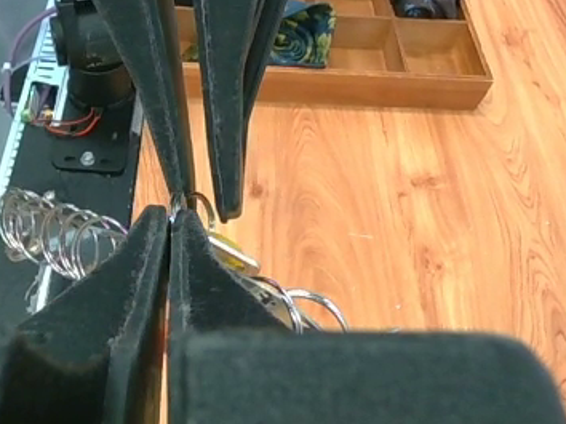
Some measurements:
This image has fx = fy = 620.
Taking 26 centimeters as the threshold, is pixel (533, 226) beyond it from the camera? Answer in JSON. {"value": true}
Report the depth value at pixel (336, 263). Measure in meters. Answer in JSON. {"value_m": 0.577}
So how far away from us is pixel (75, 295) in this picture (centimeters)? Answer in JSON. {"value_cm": 9.0}
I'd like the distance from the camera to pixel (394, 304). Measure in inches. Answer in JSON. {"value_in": 22.3}
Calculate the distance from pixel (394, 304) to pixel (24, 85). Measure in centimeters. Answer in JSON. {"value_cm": 42.7}
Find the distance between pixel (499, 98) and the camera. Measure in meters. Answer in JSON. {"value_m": 0.718}
